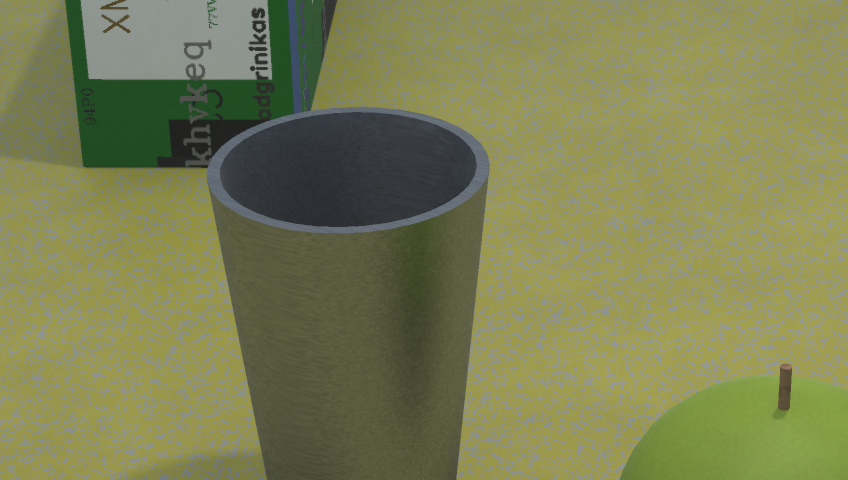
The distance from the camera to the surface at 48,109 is seventy-eight centimetres.
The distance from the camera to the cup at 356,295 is fifty-one centimetres.
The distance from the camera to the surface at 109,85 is seventy-three centimetres.
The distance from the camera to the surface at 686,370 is sixty-two centimetres.
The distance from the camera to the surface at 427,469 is fifty-four centimetres.
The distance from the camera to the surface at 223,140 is seventy-three centimetres.
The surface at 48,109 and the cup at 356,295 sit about thirty centimetres from each other.
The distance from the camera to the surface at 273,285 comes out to fifty-one centimetres.
